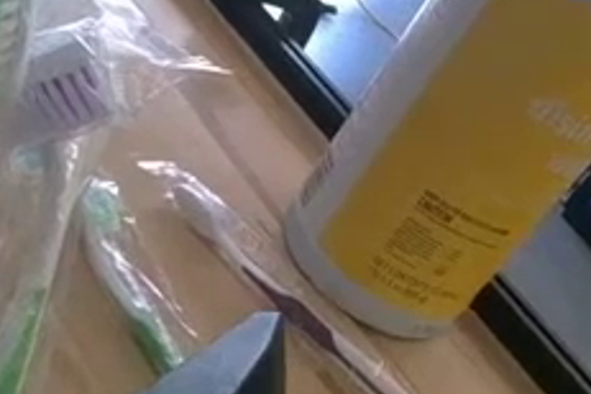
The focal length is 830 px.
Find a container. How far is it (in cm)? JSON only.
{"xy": [559, 21], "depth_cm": 33.5}
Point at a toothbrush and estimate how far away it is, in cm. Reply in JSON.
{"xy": [200, 208], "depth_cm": 40.0}
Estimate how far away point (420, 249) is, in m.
0.388
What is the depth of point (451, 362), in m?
0.425
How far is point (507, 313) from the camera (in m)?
0.466
